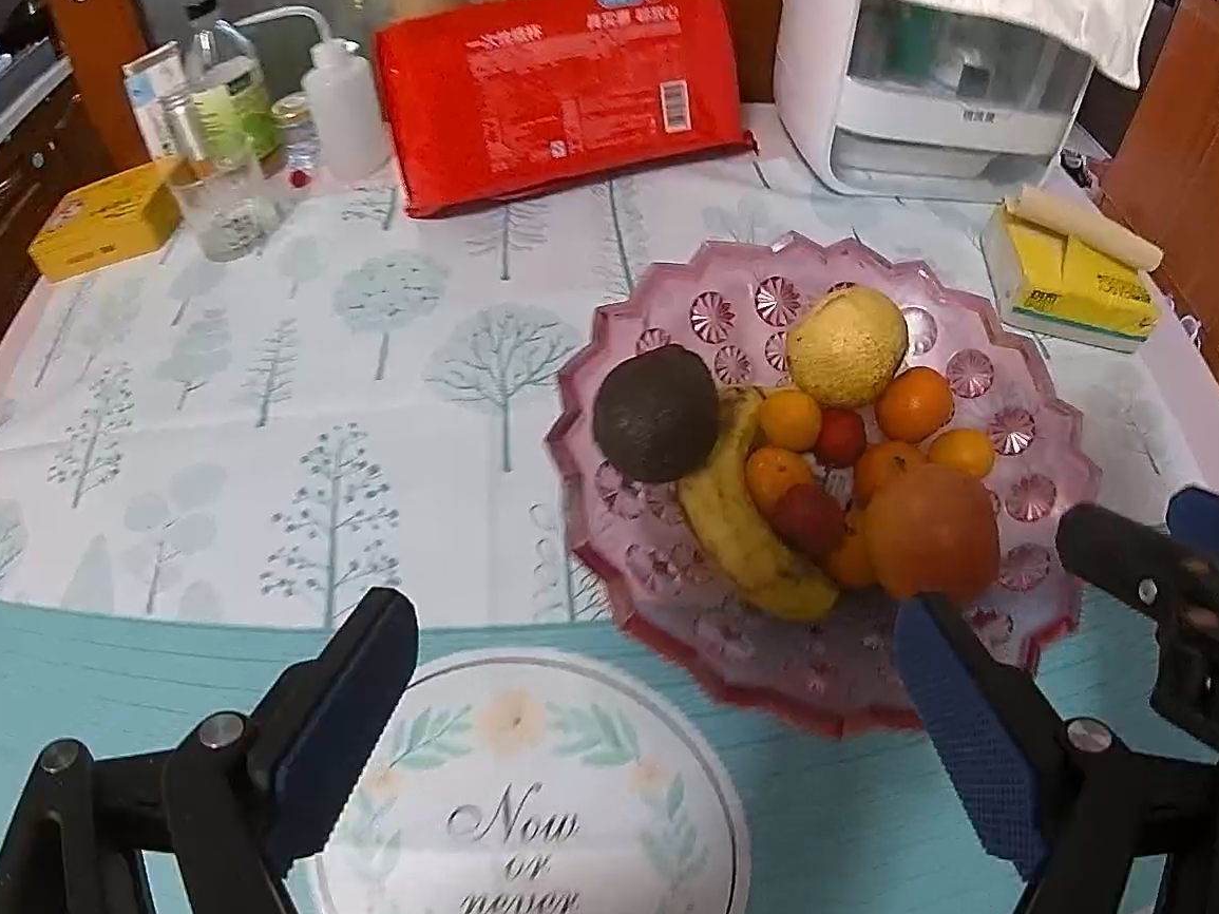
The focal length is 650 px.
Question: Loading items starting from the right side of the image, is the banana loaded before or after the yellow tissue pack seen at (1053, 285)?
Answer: After.

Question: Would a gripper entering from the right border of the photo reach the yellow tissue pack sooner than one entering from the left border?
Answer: Yes.

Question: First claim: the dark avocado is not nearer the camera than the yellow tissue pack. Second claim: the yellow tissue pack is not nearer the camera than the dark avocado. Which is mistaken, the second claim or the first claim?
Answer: The first claim.

